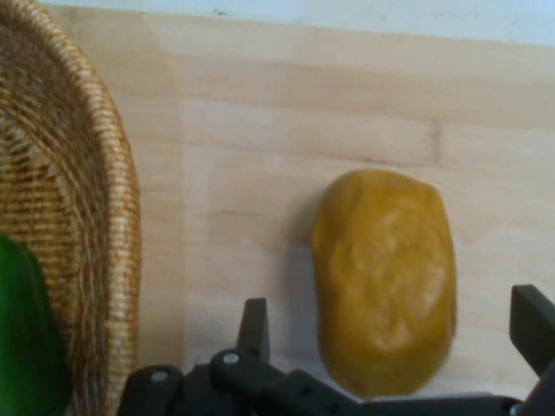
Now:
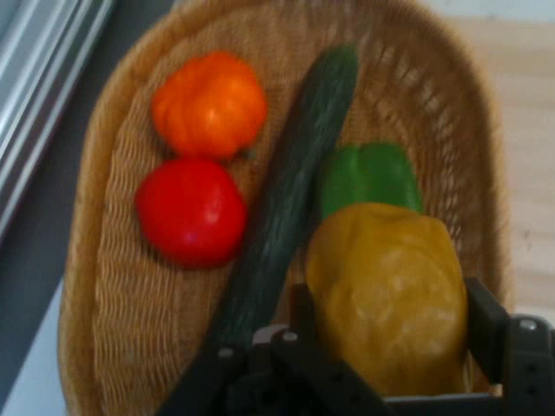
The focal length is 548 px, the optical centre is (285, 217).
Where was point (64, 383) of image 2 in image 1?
out of view
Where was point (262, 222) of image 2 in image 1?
out of view
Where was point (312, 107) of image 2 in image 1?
out of view
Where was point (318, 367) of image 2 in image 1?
on the gripper
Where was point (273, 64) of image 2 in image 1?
out of view
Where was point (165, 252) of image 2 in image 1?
out of view
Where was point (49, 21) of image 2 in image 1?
out of view
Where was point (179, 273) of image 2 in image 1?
out of view
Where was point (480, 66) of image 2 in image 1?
[103, 105]
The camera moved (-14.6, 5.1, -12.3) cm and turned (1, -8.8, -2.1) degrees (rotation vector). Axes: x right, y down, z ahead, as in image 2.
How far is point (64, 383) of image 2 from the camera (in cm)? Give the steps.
Same point in image 1: out of view, so can't triangulate
Depth by eye ≈ 32.2 cm
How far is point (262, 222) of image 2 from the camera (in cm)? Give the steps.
Same point in image 1: out of view, so can't triangulate
Depth by eye ≈ 35.1 cm
